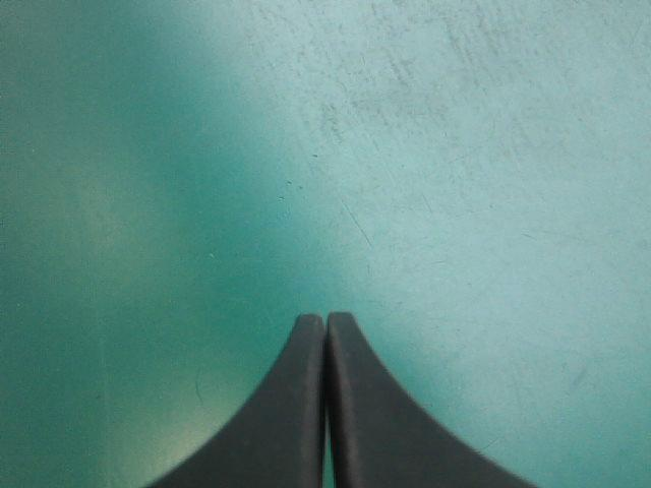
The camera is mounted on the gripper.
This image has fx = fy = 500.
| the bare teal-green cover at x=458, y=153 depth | 15.0 inches |
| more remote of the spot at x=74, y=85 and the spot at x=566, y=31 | the spot at x=74, y=85 |
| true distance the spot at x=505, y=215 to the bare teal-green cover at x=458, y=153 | 2.3 inches |
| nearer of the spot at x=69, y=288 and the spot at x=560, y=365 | the spot at x=560, y=365 |
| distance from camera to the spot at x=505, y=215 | 14.3 inches |
